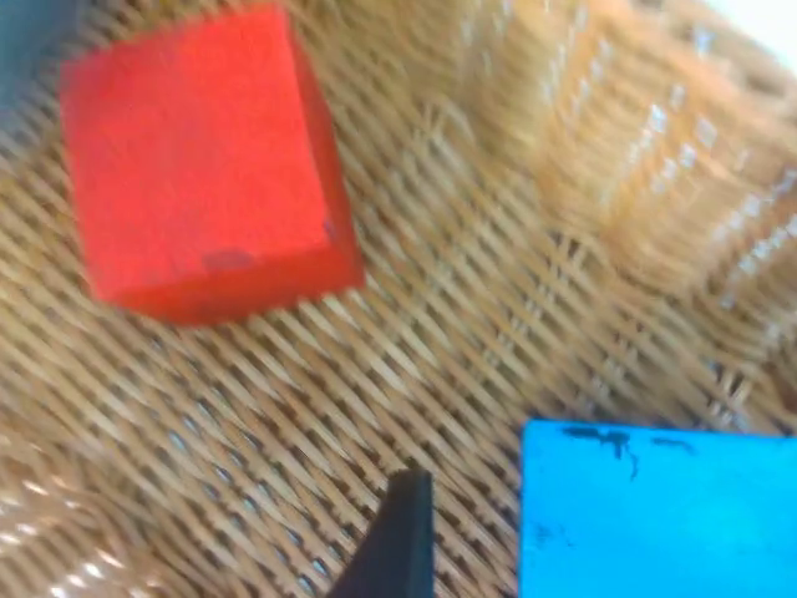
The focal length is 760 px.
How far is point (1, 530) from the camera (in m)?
0.173
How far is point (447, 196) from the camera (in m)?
0.195
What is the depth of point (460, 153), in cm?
19.6
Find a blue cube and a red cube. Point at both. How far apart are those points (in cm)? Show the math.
Blue cube: at (648, 511), depth: about 13.3 cm
Red cube: at (201, 161), depth: about 14.9 cm
Offset in the image plane: about 10.3 cm
Depth offset = 14.9 - 13.3 = 1.6 cm
Straight-line distance = sqrt(offset in the image plane^2 + depth offset^2) = sqrt(10.3^2 + 1.6^2) = 10.4 cm
